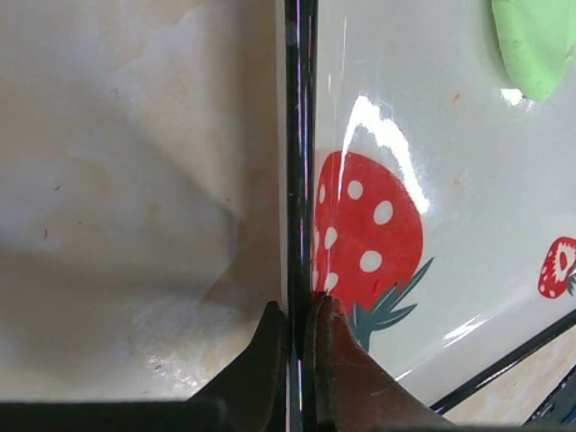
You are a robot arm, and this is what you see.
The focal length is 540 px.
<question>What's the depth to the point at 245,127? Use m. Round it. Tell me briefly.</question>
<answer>The camera is separated from the point at 245,127 by 0.12 m.</answer>
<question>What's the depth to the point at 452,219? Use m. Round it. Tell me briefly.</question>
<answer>The camera is separated from the point at 452,219 by 0.18 m.</answer>
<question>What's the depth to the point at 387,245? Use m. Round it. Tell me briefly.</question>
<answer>The camera is separated from the point at 387,245 by 0.16 m.</answer>
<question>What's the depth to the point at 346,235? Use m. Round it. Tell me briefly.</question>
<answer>The camera is separated from the point at 346,235 by 0.15 m.</answer>
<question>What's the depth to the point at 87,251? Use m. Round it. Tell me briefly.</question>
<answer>The camera is separated from the point at 87,251 by 0.11 m.</answer>
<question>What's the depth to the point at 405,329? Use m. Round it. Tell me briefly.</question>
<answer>The camera is separated from the point at 405,329 by 0.19 m.</answer>
